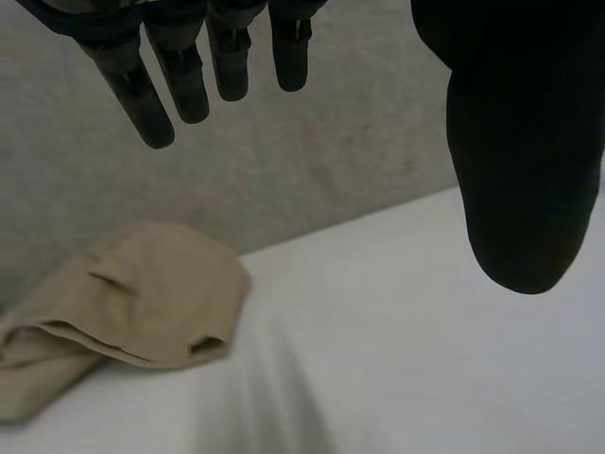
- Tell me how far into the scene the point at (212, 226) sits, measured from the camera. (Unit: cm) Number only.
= 67.8
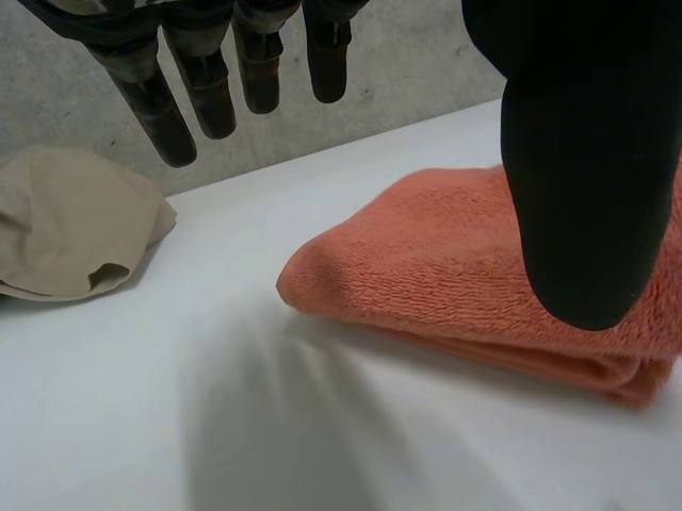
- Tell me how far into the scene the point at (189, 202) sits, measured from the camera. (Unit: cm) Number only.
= 60.3
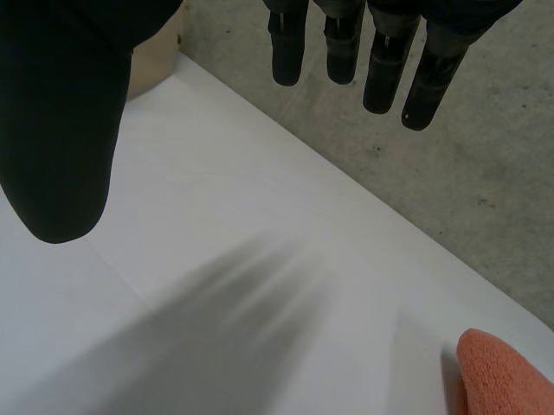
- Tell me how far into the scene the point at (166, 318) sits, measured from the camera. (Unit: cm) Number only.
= 21.1
